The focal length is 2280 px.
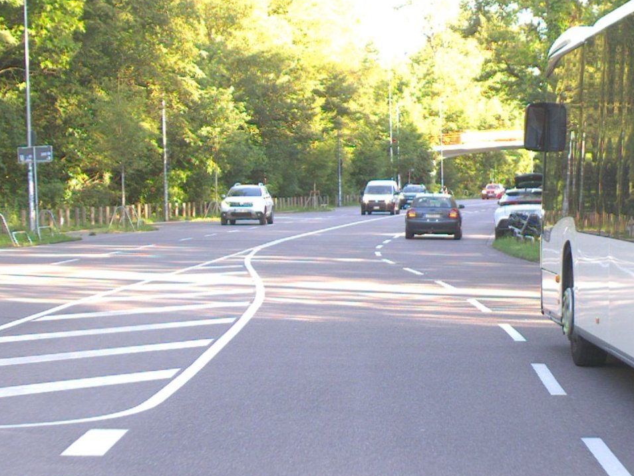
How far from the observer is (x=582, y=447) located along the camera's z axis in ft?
47.7

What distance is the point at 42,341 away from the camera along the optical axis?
2417cm

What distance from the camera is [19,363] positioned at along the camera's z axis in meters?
21.2

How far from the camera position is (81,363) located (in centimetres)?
2113

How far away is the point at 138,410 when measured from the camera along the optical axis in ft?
54.9

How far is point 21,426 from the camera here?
1559 centimetres

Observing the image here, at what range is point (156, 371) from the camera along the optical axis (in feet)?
66.5

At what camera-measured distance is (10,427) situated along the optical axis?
15428 millimetres

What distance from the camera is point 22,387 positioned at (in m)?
18.6
